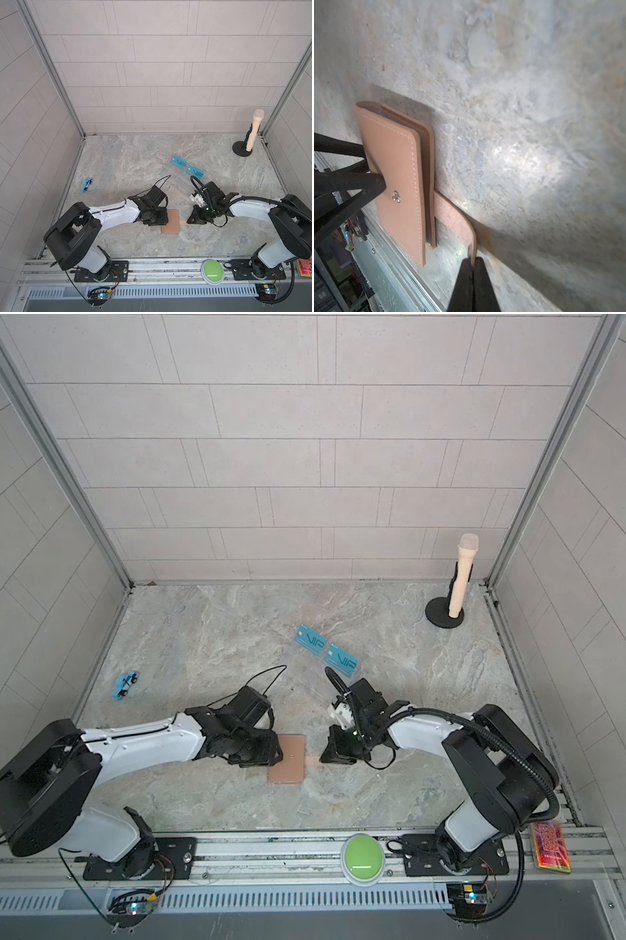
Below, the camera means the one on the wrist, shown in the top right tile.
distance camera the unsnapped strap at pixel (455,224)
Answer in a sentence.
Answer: Along the camera's viewing axis, the unsnapped strap at pixel (455,224) is 112 mm out.
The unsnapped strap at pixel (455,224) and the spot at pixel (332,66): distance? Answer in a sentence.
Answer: A straight line from the unsnapped strap at pixel (455,224) to the spot at pixel (332,66) would be 197 mm long.
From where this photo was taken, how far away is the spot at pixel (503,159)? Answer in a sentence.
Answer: Measured from the camera, the spot at pixel (503,159) is 75 mm away.
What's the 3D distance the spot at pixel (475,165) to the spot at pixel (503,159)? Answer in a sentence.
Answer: The direct distance between the spot at pixel (475,165) and the spot at pixel (503,159) works out to 17 mm.
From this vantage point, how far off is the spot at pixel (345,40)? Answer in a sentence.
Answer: Measured from the camera, the spot at pixel (345,40) is 144 mm away.
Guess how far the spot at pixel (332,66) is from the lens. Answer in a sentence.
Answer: In camera coordinates, the spot at pixel (332,66) has a depth of 184 mm.
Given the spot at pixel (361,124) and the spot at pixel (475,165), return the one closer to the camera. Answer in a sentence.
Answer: In this photo, of the spot at pixel (361,124) and the spot at pixel (475,165), the one closer to the camera is the spot at pixel (475,165).
